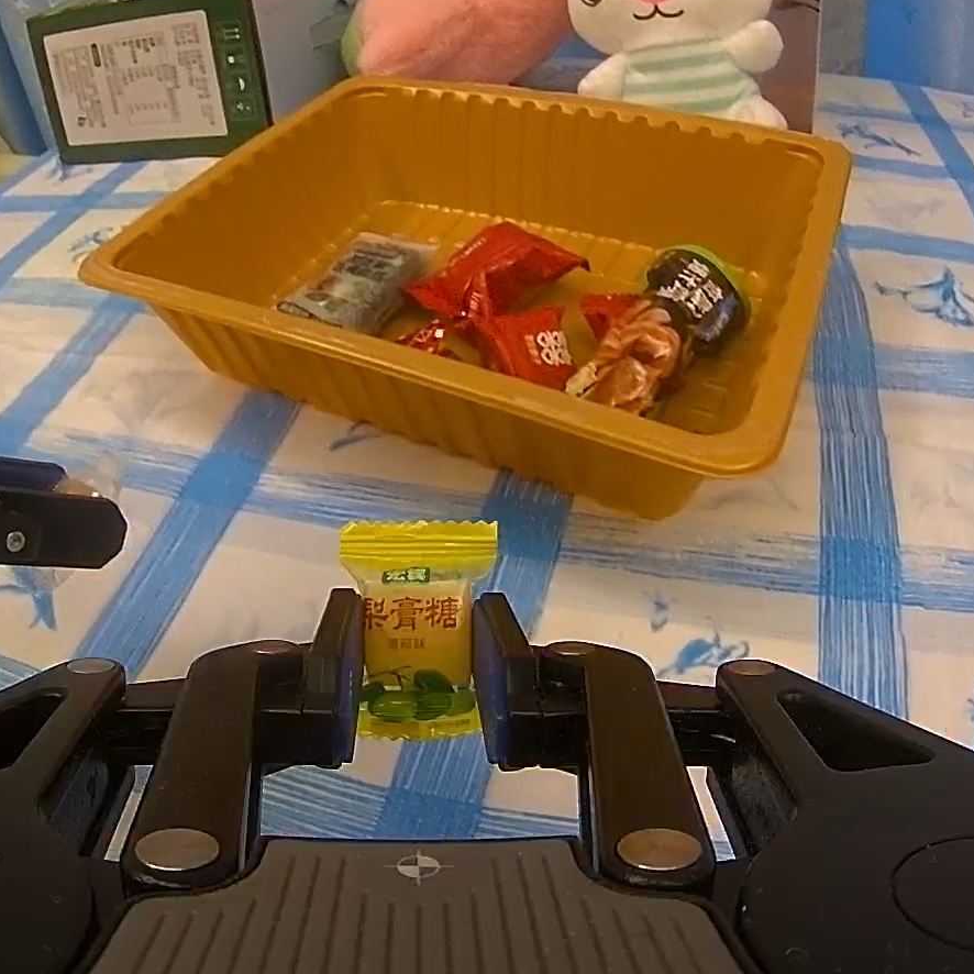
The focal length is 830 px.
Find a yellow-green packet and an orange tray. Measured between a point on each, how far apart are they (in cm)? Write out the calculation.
Yellow-green packet: at (416, 575), depth ≈ 14.3 cm
Orange tray: at (617, 183), depth ≈ 38.0 cm
Gap across the image ≈ 17.1 cm
Depth gap = 38.0 - 14.3 = 23.7 cm
Distance = √(gap across the image² + depth gap²) = √(17.1² + 23.7²) = 29.2 cm
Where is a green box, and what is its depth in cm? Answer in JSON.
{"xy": [184, 58], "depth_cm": 51.5}
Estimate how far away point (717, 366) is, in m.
0.316
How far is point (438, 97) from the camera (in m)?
0.408
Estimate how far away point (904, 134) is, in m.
0.493
